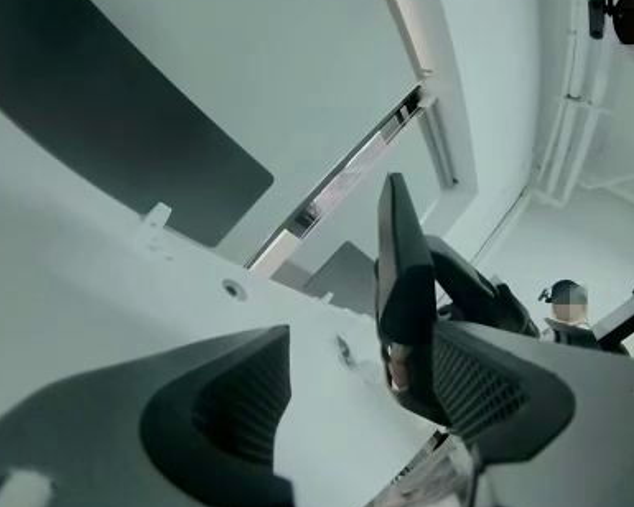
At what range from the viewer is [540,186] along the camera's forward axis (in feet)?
5.825

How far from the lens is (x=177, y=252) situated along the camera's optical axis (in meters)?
0.528

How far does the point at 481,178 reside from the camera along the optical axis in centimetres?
121.0

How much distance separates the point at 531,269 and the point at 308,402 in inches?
90.02

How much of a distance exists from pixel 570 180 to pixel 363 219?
2.106m

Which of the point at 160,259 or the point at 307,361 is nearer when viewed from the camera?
the point at 160,259

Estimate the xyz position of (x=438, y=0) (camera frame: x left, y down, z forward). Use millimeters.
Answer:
(-347, -798, 474)

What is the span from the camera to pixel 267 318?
2.007 ft

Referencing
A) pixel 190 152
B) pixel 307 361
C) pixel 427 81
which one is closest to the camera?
pixel 190 152

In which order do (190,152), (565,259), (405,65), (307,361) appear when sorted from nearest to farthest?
1. (190,152)
2. (307,361)
3. (405,65)
4. (565,259)

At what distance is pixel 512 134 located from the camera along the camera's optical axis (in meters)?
1.139

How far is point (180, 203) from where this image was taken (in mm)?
524

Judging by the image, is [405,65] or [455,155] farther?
[455,155]

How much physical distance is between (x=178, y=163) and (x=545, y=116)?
2.316m

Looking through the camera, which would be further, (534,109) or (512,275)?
(512,275)

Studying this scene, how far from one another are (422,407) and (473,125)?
121.0cm

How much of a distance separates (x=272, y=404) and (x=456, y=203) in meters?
1.590

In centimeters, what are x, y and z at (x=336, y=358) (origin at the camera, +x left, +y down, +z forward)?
(-4.8, 29.5, 69.3)

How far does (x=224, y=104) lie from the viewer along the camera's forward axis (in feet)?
1.925

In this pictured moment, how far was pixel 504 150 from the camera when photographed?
1.190 meters

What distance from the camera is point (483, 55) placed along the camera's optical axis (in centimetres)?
67.2

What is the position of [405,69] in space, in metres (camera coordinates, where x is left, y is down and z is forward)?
(-0.310, -0.688, 0.731)

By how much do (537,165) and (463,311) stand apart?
255.8cm
